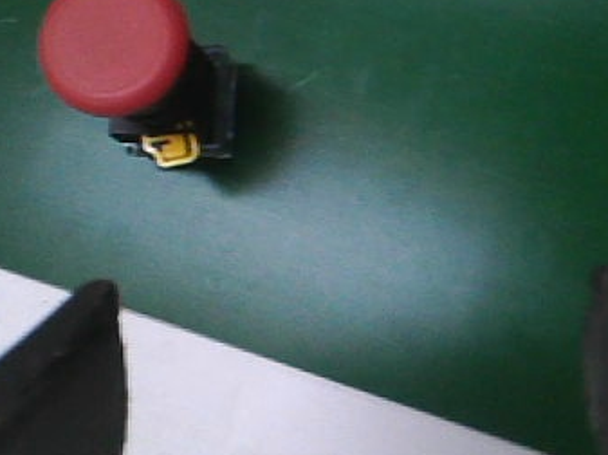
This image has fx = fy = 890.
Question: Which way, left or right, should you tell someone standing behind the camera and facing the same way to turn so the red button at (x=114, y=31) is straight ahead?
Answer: left

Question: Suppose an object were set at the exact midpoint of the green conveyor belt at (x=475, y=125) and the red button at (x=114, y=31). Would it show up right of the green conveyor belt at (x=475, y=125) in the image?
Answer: no

